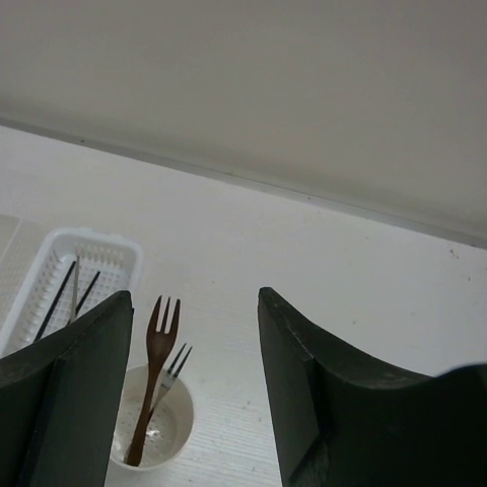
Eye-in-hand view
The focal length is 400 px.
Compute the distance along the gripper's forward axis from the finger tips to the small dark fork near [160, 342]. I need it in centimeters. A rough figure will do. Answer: 6 centimeters from the fingertips.
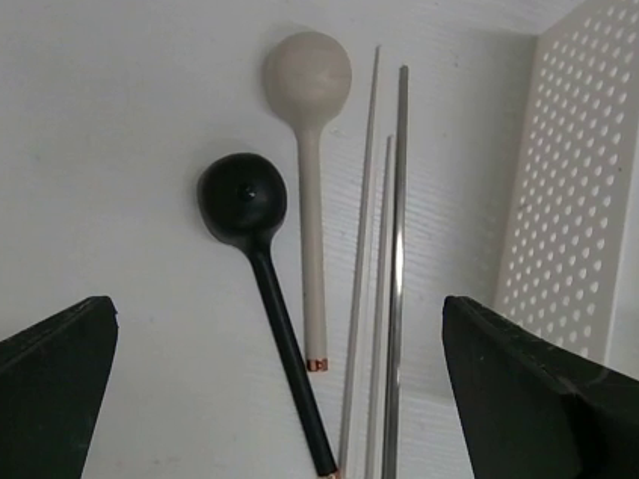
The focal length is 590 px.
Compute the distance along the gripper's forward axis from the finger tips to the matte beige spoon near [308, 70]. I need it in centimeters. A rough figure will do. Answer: 17 centimeters from the fingertips.
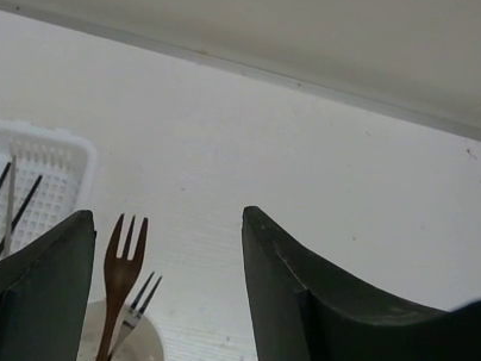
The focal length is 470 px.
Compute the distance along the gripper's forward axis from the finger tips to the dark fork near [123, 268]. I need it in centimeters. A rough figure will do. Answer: 5 centimeters from the fingertips.
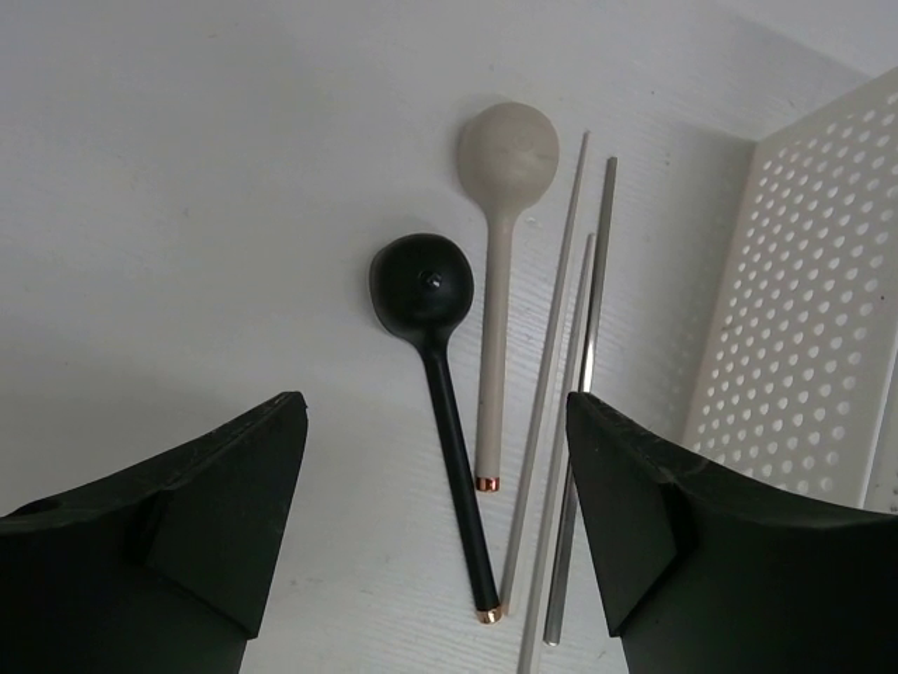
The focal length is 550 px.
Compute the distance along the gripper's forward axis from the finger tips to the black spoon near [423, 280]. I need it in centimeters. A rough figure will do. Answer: 8 centimeters from the fingertips.
